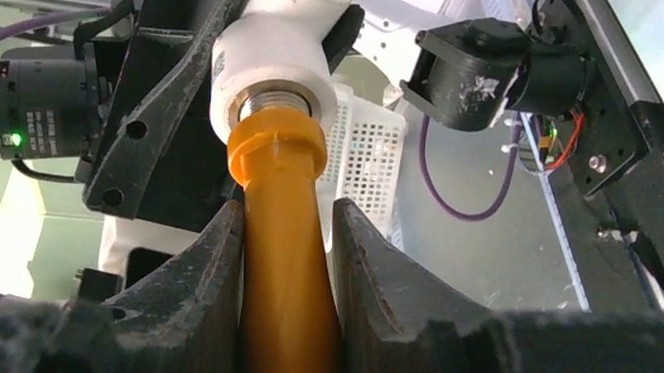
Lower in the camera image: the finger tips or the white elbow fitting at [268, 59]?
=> the finger tips
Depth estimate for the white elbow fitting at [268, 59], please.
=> 147 millimetres
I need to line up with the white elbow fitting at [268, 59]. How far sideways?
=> left by 6 millimetres
